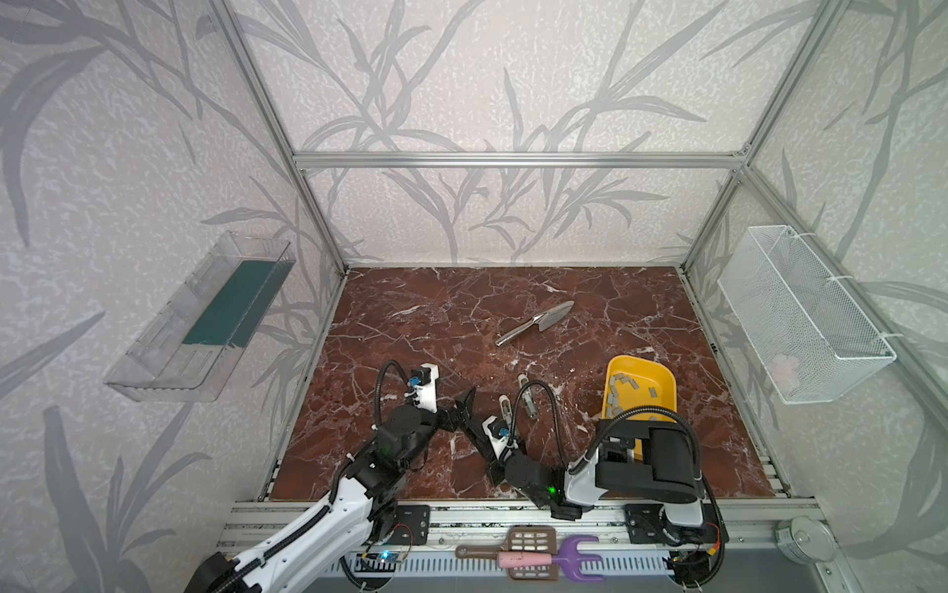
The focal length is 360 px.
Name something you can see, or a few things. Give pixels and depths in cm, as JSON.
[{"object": "silver metal trowel", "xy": [545, 319], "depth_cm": 108.1}, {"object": "green sponge in bin", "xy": [232, 319], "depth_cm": 62.6}]
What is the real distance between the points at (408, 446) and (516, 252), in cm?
77.0
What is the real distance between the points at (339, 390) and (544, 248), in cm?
75.9
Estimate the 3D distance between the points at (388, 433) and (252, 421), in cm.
45.8
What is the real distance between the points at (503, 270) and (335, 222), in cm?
55.2
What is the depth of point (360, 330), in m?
1.079
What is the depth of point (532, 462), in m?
0.667
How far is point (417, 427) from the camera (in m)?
0.615
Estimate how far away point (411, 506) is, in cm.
77.8
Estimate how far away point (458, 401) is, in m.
0.720
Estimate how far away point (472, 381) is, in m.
0.971
